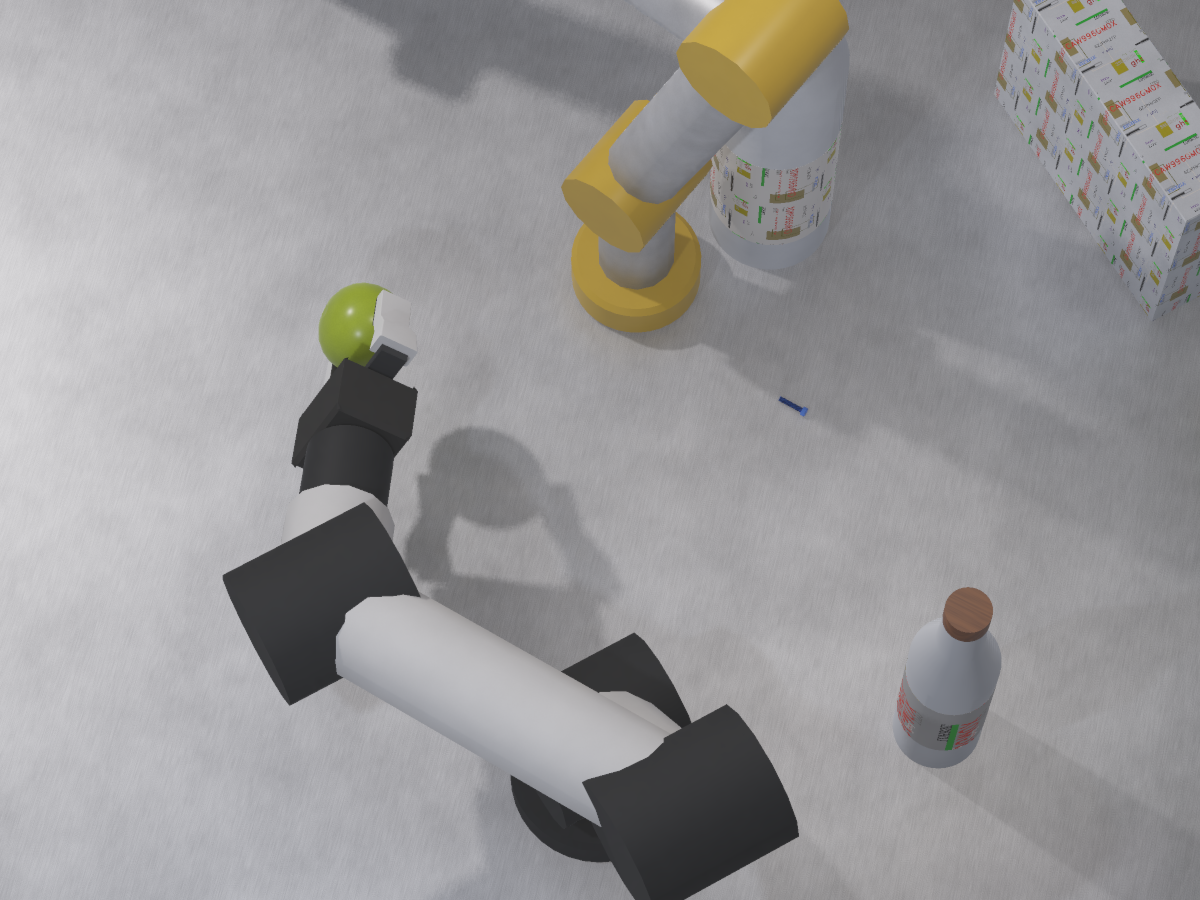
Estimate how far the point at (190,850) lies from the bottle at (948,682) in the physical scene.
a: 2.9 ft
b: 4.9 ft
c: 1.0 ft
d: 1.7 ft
d
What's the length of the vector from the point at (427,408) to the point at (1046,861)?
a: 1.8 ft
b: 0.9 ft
a
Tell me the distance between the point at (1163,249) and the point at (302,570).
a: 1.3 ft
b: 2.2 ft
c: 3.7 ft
b
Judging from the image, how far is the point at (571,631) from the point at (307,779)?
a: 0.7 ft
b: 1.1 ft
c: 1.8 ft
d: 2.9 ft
a
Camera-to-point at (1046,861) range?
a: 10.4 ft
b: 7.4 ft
b
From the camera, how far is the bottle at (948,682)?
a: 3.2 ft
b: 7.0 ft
b
